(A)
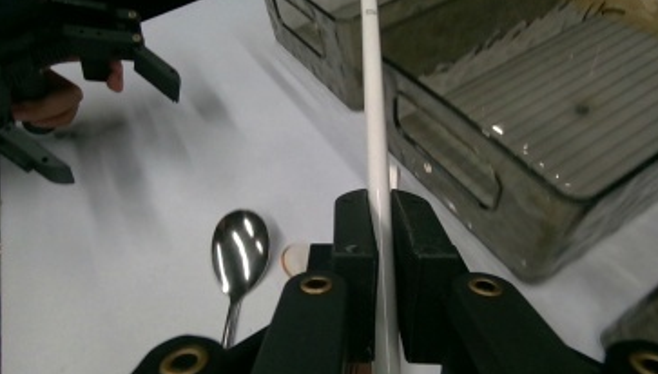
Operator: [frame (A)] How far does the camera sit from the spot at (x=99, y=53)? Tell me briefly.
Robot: That's 27.4 cm.
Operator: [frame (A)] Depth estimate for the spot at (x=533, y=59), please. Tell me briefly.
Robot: The spot at (x=533, y=59) sits about 31.4 cm away.
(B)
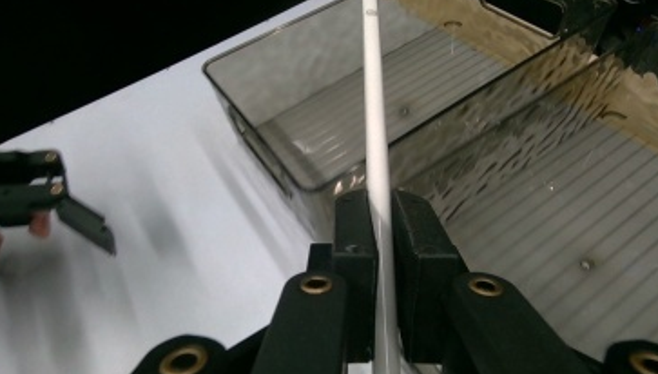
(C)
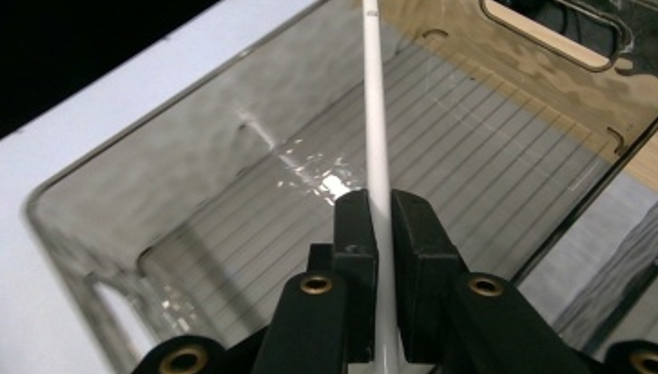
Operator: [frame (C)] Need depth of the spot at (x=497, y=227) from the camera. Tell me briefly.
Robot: I'd say 20.7 cm.
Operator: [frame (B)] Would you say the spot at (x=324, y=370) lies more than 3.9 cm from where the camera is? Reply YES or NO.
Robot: YES
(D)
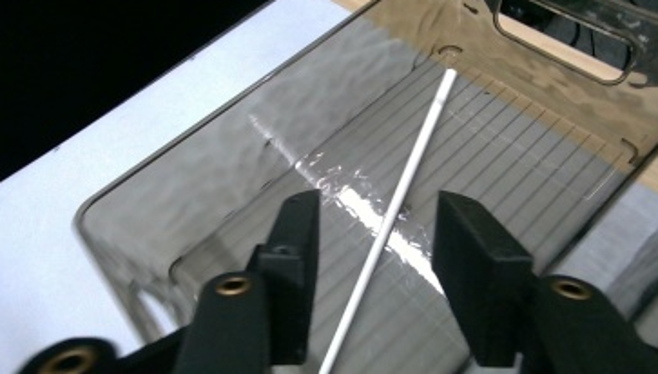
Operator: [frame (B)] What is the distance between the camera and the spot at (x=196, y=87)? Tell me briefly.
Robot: Around 40.6 cm.
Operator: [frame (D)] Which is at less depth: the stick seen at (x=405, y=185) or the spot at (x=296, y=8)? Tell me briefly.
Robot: the stick seen at (x=405, y=185)
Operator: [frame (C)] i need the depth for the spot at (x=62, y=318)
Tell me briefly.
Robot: Looks like 21.5 cm.
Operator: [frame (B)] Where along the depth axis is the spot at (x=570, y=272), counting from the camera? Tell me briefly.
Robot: The spot at (x=570, y=272) sits about 23.4 cm away.
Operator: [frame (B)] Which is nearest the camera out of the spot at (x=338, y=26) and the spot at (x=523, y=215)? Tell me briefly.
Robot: The spot at (x=523, y=215).
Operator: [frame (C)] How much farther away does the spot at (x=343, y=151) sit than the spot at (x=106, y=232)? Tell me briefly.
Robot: 4.5 cm behind.
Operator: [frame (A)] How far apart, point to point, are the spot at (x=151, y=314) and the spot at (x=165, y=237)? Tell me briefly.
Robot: They're about 5.4 cm apart.
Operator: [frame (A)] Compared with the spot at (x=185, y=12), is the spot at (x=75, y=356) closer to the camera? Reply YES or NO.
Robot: YES
